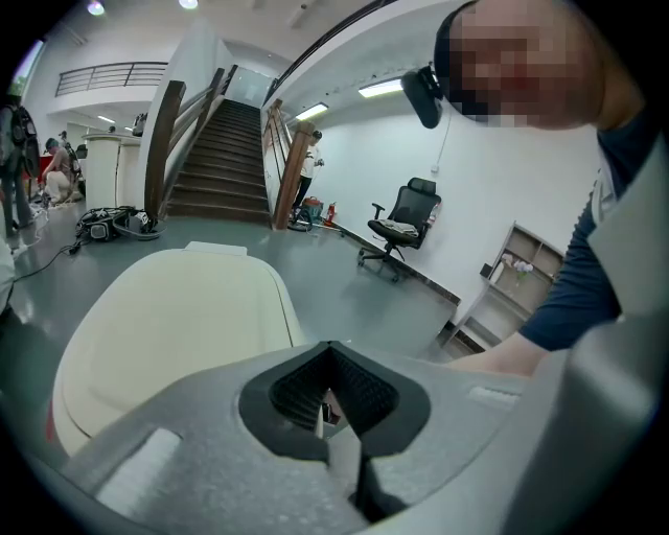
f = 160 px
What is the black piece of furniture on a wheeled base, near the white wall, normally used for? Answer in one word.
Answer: Sitting
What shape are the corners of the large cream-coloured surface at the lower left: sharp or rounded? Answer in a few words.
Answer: Rounded corners
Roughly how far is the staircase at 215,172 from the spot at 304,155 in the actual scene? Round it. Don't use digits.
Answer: one hundred twenty-four centimetres
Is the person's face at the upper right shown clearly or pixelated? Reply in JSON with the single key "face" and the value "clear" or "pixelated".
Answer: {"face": "pixelated"}
